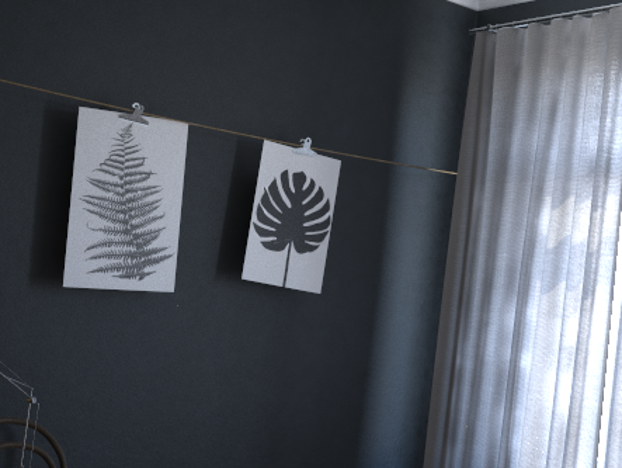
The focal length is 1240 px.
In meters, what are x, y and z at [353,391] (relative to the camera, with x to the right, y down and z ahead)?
(0.18, 0.69, 5.44)

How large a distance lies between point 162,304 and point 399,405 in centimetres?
133

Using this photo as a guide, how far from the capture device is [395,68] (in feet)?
18.3

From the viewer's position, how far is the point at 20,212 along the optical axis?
4507 millimetres

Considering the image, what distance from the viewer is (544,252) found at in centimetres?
513

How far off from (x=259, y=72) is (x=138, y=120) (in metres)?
0.67

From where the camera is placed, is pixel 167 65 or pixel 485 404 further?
pixel 485 404

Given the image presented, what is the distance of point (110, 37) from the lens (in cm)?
472

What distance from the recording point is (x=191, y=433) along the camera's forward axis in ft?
16.2

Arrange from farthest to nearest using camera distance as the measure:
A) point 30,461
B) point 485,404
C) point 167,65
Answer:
point 485,404 → point 167,65 → point 30,461

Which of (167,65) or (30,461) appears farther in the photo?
(167,65)

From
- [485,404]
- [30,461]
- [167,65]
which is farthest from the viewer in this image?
[485,404]

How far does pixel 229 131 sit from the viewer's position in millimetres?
4914

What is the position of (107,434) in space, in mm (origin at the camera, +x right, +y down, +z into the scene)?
(-772, 762, 4725)

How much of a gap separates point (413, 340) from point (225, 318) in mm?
1027

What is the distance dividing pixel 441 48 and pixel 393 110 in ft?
1.37

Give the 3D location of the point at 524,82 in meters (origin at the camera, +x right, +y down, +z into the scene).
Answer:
(0.91, -0.64, 5.29)

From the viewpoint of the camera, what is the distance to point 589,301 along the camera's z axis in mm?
4835

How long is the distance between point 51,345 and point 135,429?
1.61 ft

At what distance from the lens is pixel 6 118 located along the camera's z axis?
4471mm

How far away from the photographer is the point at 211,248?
5.00 metres

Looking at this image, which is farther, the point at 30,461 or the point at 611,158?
the point at 611,158

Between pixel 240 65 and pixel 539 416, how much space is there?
6.11 feet
